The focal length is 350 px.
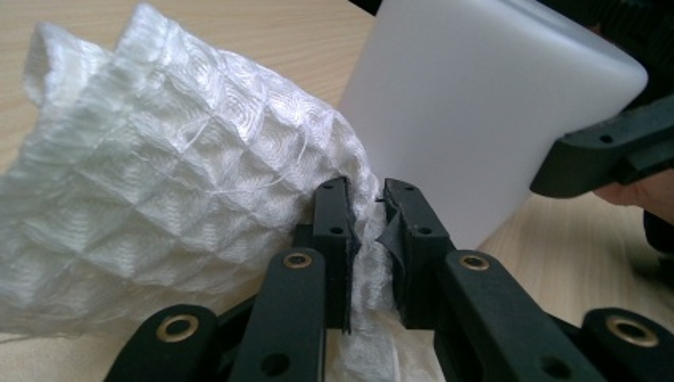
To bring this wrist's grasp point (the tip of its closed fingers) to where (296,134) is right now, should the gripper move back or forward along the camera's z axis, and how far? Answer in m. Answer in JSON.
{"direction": "back", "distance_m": 0.021}

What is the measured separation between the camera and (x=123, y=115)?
0.066 metres

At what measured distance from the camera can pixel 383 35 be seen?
0.105 m

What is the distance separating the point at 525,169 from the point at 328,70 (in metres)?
0.246

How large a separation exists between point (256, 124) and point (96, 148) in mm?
34

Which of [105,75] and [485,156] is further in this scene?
[485,156]

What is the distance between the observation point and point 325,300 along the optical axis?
0.061 metres

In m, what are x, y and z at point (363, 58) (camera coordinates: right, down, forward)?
(0.009, -0.045, 0.116)

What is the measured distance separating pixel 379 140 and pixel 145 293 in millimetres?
72

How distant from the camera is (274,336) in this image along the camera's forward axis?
5.2cm

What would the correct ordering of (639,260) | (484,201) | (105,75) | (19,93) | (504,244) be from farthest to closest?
1. (639,260)
2. (504,244)
3. (19,93)
4. (484,201)
5. (105,75)

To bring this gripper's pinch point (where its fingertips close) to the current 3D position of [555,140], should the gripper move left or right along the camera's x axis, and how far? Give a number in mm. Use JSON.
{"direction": "right", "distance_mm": 51}

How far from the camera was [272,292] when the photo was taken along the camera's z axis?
6.1 centimetres

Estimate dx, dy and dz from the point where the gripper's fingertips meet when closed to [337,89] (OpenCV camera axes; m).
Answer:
(-0.009, -0.094, 0.182)

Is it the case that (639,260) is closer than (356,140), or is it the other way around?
(356,140)

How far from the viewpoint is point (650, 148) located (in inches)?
3.84

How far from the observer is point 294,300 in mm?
60

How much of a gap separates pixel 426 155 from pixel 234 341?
7.7cm

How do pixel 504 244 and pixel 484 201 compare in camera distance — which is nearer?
pixel 484 201

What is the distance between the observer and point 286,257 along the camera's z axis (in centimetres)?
7.2

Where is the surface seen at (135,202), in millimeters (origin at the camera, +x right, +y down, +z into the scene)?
(-41, 2, 71)

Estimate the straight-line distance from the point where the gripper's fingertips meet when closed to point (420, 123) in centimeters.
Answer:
3.3

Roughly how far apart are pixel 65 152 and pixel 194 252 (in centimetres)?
3.3

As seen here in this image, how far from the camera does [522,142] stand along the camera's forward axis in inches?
3.82

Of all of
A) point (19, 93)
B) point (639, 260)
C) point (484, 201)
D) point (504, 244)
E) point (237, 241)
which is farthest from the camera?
point (639, 260)

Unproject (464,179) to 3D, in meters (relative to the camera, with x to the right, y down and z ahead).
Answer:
(0.041, -0.004, 0.110)

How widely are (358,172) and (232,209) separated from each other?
0.124 ft
